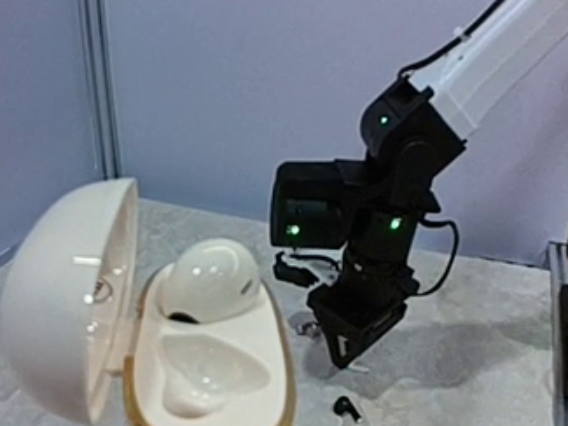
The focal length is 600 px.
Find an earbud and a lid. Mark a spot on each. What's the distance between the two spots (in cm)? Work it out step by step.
Earbud: pixel (212, 285), depth ~ 8.4 cm
Lid: pixel (69, 288), depth ~ 7.7 cm
Difference in the image plane ~ 1.9 cm
Depth difference = 8.4 - 7.7 = 0.7 cm
Total distance = sqrt(difference in the image plane**2 + depth difference**2) = sqrt(1.9**2 + 0.7**2) = 2.0 cm
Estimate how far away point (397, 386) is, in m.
0.536
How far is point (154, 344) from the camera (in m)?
0.076
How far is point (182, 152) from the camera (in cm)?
98.7
